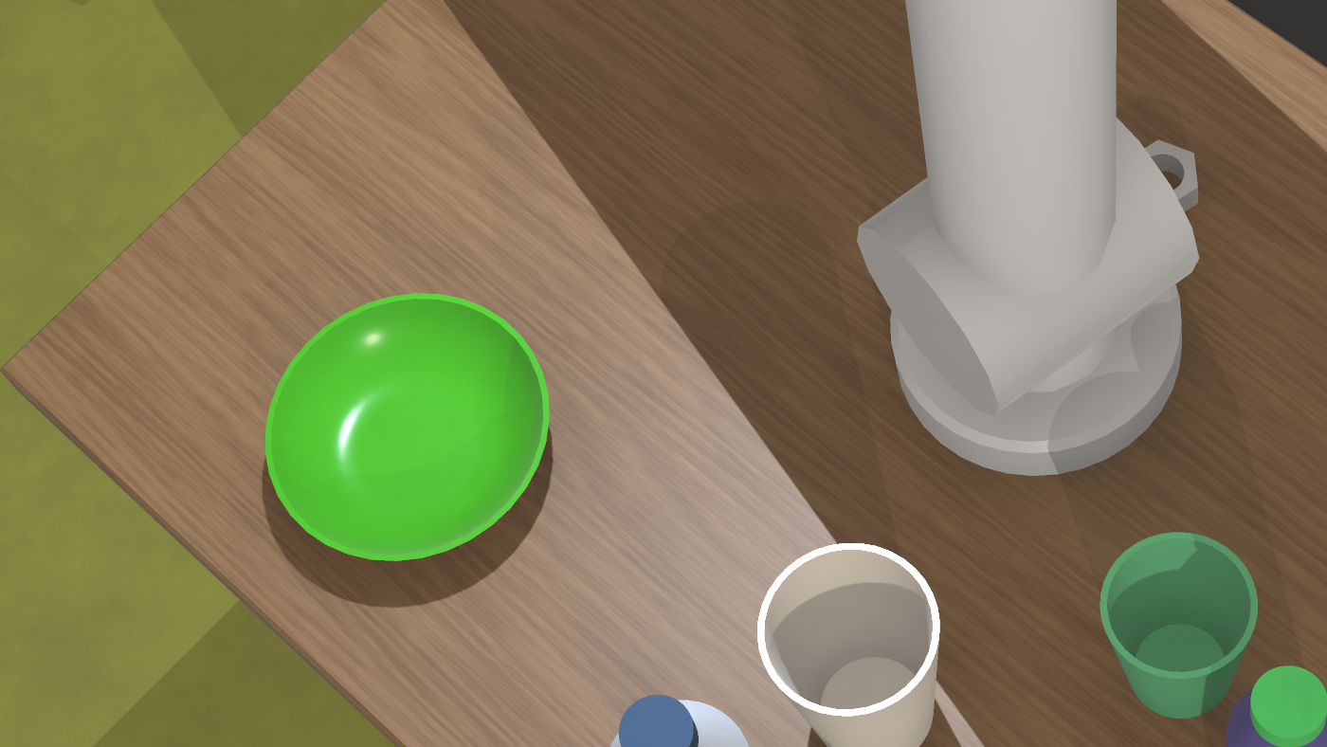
Give me the width of the bowl, please. (Unit: feet)
0.5 feet.
